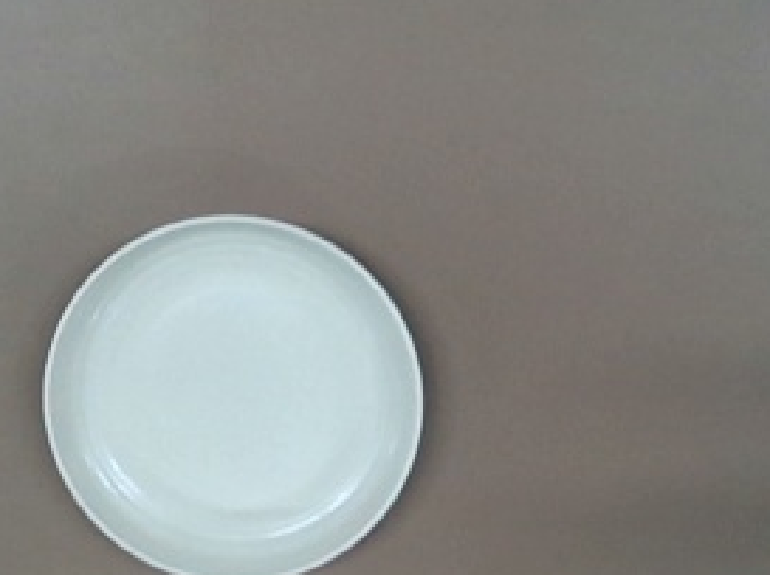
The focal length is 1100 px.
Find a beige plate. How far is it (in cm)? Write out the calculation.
Location: (235, 398)
Edge pixels: (43, 400), (424, 400)
Span in the image = 424 - 43 = 381 px
True span ≈ 20.0 cm
Depth = focal length × true span / span in the image = 1100 × 20.0 / 381 = 57.7 cm
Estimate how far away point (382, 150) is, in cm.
57.0
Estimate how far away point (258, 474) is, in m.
0.600
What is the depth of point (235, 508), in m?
0.603
